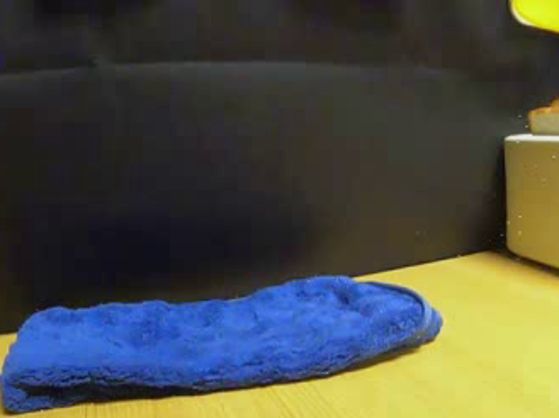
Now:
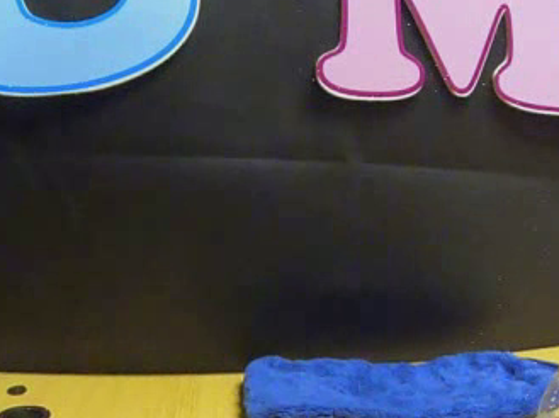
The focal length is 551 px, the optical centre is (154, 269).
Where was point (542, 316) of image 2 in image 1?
[390, 232]
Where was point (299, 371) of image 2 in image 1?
[76, 322]
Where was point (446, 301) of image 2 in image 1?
[253, 223]
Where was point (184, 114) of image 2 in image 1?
out of view
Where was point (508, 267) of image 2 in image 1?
[330, 176]
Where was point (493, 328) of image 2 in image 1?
[330, 249]
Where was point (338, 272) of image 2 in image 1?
[105, 202]
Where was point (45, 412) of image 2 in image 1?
out of view
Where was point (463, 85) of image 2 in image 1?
out of view
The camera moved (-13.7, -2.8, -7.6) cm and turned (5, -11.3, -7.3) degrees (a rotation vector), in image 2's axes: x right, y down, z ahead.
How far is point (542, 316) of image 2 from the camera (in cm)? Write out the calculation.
In image 1: (390, 232)
Lens distortion: too large to triangulate
Depth: about 56.7 cm
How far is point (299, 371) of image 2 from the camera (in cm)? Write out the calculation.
In image 1: (76, 322)
Lens distortion: too large to triangulate
Depth: about 57.1 cm
